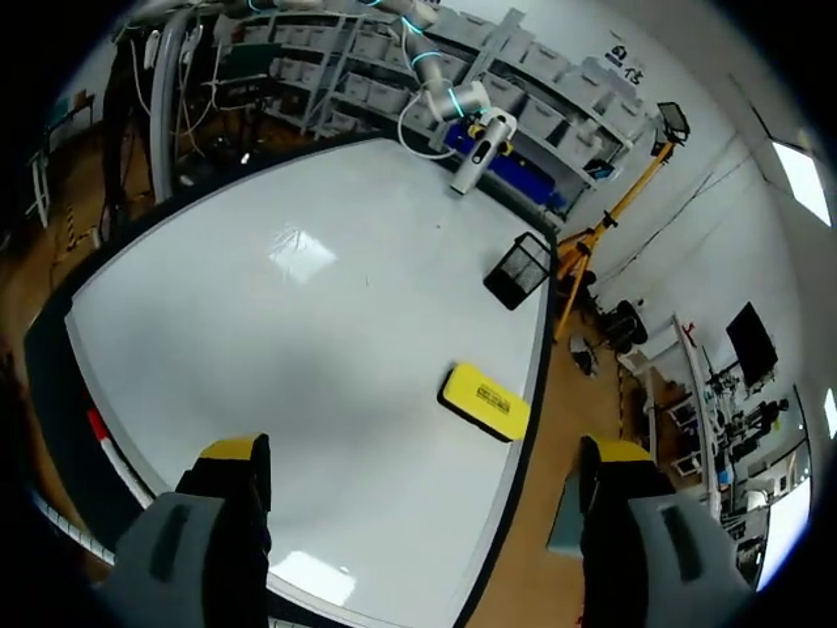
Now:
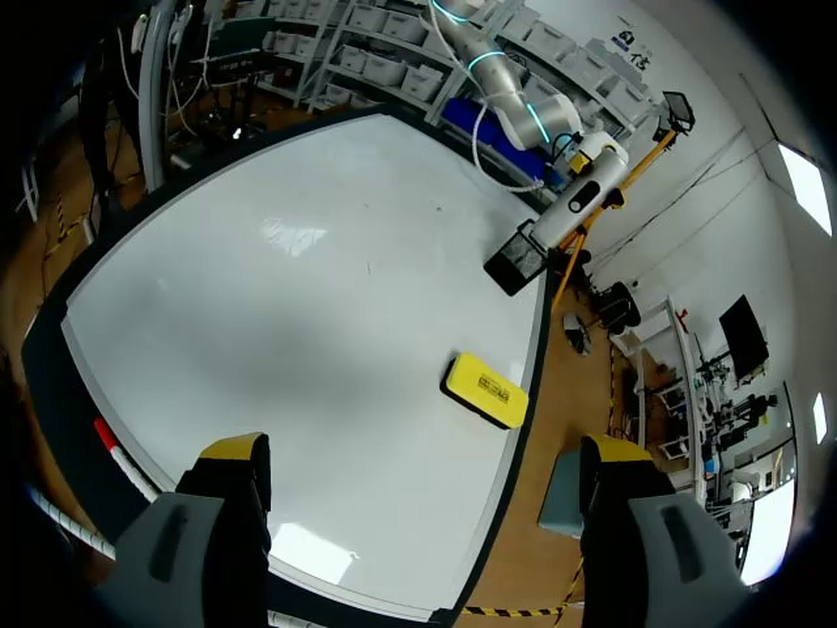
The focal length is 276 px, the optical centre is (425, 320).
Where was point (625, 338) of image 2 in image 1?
[633, 357]
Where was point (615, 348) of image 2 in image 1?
[623, 368]
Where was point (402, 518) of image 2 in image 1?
[396, 532]
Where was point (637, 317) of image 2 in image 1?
[644, 334]
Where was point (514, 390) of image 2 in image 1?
[515, 401]
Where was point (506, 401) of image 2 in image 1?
[507, 412]
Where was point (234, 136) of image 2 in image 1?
[242, 161]
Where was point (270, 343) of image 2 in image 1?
[267, 350]
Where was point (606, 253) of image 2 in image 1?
[611, 273]
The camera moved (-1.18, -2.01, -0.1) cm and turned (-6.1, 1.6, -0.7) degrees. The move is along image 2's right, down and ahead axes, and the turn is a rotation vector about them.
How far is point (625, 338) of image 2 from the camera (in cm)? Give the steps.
Match in image 1: (633, 357)
Lens distortion: too large to triangulate
Depth ≈ 232.8 cm
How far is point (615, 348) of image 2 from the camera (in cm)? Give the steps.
Match in image 1: (623, 368)
Lens distortion: too large to triangulate
Depth ≈ 216.2 cm
